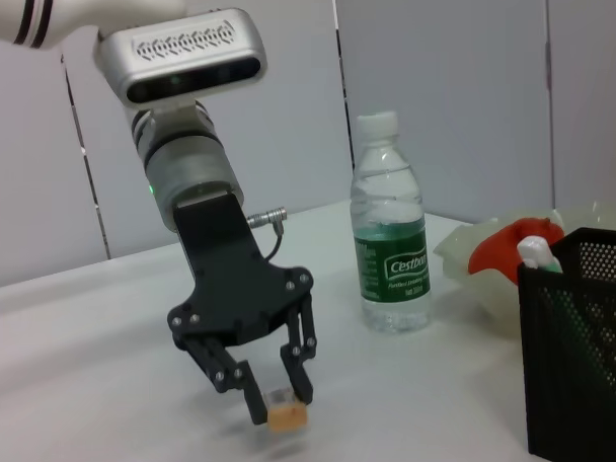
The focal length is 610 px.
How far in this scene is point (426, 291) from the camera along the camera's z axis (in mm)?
506

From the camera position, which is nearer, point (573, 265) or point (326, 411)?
point (573, 265)

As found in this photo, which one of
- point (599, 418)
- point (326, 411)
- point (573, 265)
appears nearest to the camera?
point (599, 418)

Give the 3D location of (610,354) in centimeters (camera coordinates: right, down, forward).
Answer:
(14.1, 5.8, 28.7)

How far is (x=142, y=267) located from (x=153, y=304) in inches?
6.04

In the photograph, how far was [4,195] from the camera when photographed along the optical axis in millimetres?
833

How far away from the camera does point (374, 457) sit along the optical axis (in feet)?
1.17

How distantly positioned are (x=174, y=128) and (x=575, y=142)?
0.42 metres

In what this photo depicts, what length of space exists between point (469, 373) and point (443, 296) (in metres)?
0.15

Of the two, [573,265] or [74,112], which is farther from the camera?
[74,112]

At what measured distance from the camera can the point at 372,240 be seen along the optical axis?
1.602 feet

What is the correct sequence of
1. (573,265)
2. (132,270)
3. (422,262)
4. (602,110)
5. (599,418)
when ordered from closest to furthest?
(599,418) < (573,265) < (422,262) < (602,110) < (132,270)

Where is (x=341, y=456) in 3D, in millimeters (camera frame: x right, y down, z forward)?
(20, 133, 363)

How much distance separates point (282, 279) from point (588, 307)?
16.4cm

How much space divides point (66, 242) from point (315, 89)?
1.427 ft

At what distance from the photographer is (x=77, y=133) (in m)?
0.85

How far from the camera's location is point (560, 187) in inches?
25.78

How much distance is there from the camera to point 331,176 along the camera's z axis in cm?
100.9

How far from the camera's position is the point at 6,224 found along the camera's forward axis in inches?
33.12

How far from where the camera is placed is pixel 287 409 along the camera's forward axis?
353mm

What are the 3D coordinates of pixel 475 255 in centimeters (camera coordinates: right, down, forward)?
(14.0, 2.1, 51.2)

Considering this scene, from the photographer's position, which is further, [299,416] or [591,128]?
[591,128]

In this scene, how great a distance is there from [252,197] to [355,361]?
0.53m
